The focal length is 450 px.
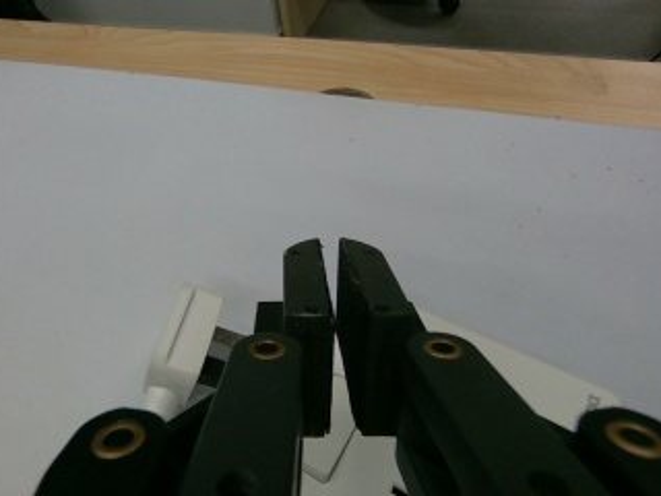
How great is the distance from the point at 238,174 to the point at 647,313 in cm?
18.9

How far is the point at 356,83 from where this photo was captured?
318 mm

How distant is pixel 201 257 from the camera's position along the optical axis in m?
0.205

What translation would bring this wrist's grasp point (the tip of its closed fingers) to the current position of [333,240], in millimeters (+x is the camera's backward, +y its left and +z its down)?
(-94, -2, -10)

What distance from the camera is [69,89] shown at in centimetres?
30.0

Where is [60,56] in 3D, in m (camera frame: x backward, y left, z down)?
(-0.374, 0.238, -0.169)

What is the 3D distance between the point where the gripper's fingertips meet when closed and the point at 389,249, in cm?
9.4

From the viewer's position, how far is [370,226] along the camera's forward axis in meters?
0.211

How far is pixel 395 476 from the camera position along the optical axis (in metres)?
0.124

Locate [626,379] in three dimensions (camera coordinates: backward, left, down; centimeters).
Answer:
(-16.4, -10.2, 4.5)

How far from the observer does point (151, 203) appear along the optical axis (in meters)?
0.227

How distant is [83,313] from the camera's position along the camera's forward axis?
0.189m

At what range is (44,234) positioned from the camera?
0.219m

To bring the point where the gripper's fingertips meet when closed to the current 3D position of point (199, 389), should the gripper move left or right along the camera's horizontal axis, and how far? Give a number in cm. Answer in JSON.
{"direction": "left", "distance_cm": 4.7}

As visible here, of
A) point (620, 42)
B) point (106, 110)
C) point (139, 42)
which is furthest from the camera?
point (620, 42)

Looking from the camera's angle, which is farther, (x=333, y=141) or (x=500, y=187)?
(x=333, y=141)

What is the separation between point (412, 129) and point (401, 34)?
1.432 metres

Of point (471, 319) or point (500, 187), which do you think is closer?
point (471, 319)

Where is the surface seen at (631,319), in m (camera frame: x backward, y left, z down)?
(-0.177, -0.111, 0.027)

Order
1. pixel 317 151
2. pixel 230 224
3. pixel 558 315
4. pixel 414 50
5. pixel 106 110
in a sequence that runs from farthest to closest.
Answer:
pixel 414 50
pixel 106 110
pixel 317 151
pixel 230 224
pixel 558 315

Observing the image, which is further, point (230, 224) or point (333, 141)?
point (333, 141)

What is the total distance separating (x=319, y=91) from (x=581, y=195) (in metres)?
0.180

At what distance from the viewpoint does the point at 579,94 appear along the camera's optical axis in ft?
0.965

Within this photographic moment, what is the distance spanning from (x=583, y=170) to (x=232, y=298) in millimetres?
176

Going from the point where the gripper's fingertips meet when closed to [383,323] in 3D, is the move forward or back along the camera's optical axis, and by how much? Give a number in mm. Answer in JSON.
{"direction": "back", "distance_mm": 38}

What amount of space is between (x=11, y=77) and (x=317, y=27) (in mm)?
1434

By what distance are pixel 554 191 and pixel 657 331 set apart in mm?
73
